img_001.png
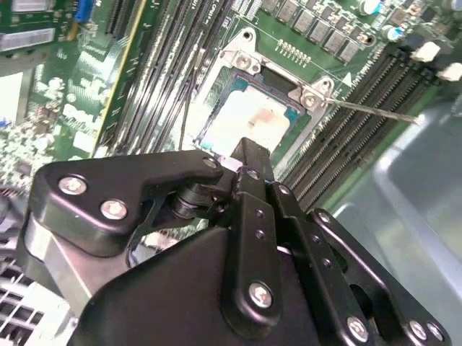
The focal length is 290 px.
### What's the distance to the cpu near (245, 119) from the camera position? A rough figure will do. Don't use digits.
Seven inches

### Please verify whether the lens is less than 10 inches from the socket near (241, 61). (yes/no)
Yes

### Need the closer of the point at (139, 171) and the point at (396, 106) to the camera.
The point at (139, 171)

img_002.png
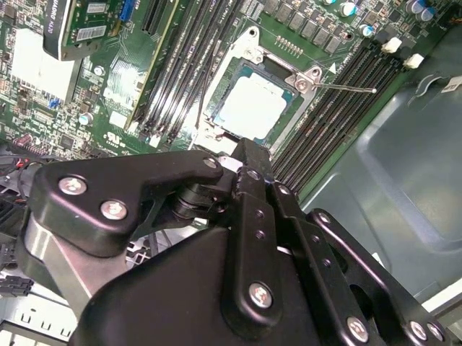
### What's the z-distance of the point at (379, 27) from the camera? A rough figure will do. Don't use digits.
Eight inches

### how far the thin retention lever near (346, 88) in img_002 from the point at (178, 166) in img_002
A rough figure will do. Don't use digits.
Seven inches

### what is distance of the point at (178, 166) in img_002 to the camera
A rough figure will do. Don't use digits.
Four inches

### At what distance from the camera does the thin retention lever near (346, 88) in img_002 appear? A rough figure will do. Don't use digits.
Nine inches

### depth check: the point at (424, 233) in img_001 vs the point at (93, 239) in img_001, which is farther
The point at (424, 233) in img_001

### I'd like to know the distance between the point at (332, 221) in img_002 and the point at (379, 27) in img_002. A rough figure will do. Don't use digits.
Six inches

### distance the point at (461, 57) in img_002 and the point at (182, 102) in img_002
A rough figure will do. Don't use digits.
Eight inches

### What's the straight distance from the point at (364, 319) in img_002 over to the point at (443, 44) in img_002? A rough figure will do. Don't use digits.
Eight inches

